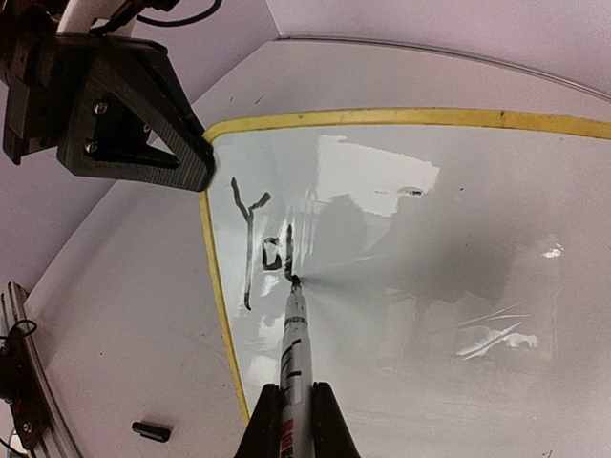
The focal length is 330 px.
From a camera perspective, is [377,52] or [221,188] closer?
[221,188]

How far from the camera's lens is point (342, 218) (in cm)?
12.5

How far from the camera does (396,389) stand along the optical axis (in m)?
0.139

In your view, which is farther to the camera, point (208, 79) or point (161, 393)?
point (208, 79)

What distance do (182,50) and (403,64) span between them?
39.3cm

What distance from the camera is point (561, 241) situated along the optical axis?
0.090 metres

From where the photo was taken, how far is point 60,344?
0.346 metres

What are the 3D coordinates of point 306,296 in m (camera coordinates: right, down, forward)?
(0.004, 0.029, 0.143)

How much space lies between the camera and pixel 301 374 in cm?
9.7

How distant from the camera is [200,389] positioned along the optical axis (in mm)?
261

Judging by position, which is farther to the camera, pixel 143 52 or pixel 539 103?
pixel 539 103

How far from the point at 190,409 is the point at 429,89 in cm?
46.1

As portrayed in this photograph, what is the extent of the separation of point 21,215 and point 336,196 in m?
0.550

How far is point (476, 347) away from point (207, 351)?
236mm

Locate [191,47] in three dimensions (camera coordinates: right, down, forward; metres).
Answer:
(-0.203, -0.347, 0.533)

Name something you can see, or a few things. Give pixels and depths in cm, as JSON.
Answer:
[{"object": "black sentence start", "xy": [250, 244], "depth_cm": 14.7}, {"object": "whiteboard", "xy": [449, 239], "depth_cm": 10.9}, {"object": "white marker", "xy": [294, 334], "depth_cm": 11.2}]

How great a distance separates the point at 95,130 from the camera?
5.28 inches

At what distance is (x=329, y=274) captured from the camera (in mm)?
135
